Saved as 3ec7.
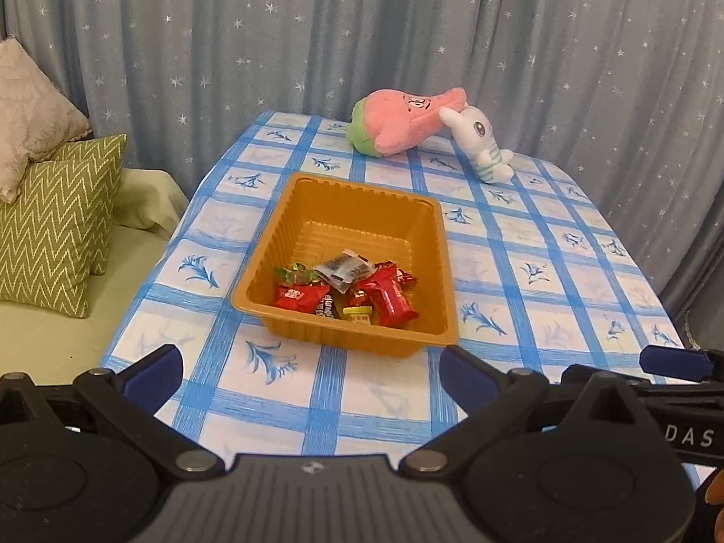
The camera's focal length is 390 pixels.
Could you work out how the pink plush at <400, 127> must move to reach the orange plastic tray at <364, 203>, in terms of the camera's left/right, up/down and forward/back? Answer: 9.1 cm left, 16.2 cm down and 14.6 cm back
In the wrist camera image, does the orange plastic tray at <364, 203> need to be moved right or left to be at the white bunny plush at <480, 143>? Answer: right
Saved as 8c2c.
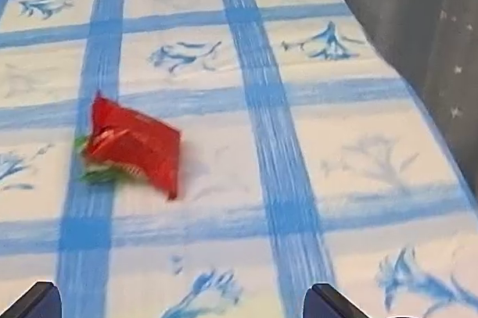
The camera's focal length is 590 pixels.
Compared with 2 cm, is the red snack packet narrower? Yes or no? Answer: no
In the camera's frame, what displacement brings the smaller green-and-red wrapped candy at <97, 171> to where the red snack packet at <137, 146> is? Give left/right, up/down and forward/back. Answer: 2.5 cm right, 1.5 cm up and 1.8 cm back
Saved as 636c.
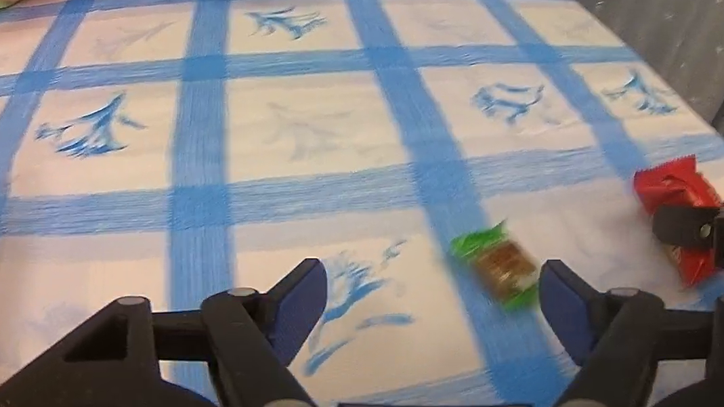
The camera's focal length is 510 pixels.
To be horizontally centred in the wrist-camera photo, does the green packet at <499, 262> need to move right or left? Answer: left
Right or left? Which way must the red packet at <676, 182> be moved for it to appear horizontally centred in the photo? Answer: left
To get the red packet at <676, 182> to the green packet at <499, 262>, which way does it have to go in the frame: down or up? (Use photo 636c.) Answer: down
